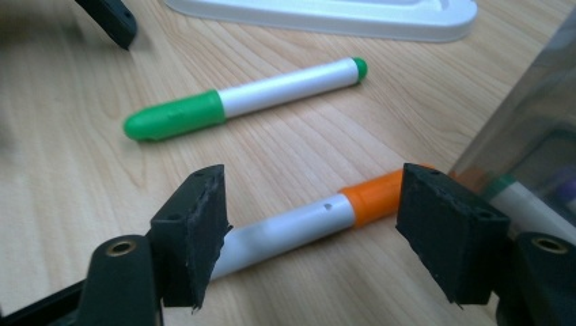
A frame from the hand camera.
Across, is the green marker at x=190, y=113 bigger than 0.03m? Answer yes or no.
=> no
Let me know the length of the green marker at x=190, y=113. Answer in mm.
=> 132mm
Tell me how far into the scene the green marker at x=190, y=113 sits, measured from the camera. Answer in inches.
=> 5.6in
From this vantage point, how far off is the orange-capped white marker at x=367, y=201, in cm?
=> 12.3cm
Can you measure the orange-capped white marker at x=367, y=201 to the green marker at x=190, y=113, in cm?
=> 9.2cm
